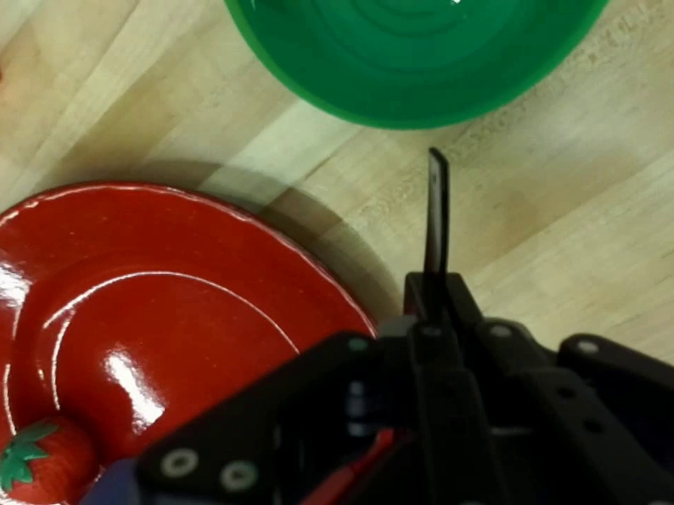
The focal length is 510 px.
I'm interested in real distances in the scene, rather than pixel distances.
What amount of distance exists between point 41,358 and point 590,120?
0.294 metres

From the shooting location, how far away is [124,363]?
0.910 ft

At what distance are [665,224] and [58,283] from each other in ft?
0.915

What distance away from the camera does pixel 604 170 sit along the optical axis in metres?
0.206

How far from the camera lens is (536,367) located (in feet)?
0.350

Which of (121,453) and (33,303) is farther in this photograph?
(121,453)

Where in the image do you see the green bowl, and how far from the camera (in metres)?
(415, 78), 0.194 metres

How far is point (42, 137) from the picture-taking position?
0.249 m

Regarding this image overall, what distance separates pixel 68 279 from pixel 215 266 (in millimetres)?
79

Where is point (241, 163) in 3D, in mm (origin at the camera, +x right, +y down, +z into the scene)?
(-44, -41, 237)

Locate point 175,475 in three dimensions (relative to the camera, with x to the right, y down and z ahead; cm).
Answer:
(-2.5, 3.5, 8.0)

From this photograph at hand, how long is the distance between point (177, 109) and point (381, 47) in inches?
3.82

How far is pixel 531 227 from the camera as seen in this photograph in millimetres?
218

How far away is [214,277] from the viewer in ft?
0.810

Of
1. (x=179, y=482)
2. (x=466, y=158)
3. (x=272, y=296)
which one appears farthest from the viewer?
(x=272, y=296)

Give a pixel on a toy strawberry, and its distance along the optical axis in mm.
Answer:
[53,459], 271 mm

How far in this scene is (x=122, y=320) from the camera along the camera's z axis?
267 mm

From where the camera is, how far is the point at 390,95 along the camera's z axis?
0.601ft

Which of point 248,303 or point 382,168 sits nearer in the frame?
point 382,168
